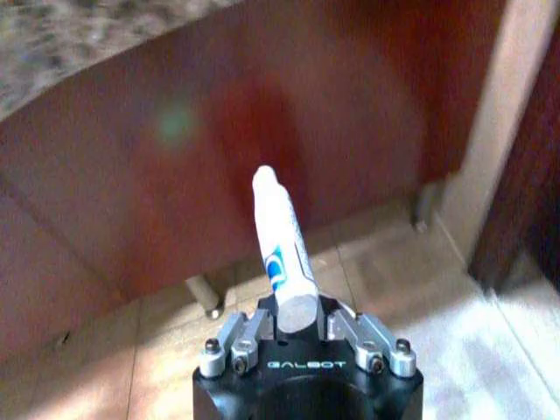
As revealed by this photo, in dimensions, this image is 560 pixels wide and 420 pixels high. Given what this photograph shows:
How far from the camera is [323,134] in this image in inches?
19.48

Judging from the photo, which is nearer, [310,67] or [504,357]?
[310,67]

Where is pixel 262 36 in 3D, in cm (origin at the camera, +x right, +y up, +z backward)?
(-2.8, 17.9, -37.7)

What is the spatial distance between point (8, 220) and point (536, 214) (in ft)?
2.927

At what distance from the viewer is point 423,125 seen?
532mm

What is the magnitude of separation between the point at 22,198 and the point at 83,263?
5.53 inches

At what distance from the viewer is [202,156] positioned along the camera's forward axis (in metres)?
0.464

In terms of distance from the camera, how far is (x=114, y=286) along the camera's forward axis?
59.5 centimetres

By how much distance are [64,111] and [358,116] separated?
1.433ft

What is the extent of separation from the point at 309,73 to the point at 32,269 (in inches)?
21.89

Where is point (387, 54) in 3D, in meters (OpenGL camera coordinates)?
(0.160, 0.186, -0.433)

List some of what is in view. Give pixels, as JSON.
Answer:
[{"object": "white tube", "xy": [285, 255]}]

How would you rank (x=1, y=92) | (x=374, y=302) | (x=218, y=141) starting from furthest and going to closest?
(x=374, y=302) > (x=218, y=141) > (x=1, y=92)

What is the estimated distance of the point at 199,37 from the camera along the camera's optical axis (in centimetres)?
35.9

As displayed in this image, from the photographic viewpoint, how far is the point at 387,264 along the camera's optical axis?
2.546 ft

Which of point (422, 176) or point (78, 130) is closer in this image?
point (78, 130)

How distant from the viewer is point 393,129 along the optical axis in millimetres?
522

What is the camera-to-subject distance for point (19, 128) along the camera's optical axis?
1.232 ft
